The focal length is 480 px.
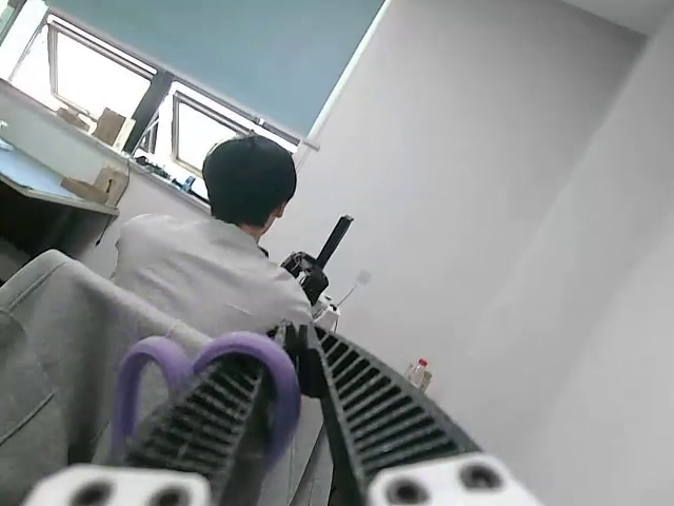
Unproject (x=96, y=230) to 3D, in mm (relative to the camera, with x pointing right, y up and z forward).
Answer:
(-1170, 90, 2397)

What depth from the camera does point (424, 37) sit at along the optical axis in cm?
212.6

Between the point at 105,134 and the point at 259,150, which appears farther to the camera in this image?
the point at 105,134

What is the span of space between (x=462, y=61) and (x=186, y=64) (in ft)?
4.382

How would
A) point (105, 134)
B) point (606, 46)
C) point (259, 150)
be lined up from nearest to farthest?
point (259, 150) < point (606, 46) < point (105, 134)

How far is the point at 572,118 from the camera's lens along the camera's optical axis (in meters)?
1.969

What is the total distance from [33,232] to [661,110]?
265.9cm

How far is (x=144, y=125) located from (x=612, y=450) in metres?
2.371

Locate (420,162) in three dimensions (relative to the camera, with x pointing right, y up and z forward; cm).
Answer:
(39.4, 37.1, 206.8)

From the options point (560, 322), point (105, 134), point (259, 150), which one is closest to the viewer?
point (259, 150)

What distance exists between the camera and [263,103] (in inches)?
90.31

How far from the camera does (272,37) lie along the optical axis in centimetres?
230.2

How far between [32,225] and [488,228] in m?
2.119

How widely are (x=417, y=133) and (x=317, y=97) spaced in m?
0.510

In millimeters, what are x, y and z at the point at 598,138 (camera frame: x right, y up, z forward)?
(1079, 440, 1923)

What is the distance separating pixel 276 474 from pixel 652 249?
1.188 meters

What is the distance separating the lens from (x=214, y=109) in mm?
2348

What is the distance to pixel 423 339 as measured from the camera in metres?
1.990

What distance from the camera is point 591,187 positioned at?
1.777m

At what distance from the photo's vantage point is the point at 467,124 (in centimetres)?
204.4

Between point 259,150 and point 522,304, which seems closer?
point 259,150

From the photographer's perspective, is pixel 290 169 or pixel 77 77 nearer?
pixel 290 169

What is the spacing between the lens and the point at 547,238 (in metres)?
1.892
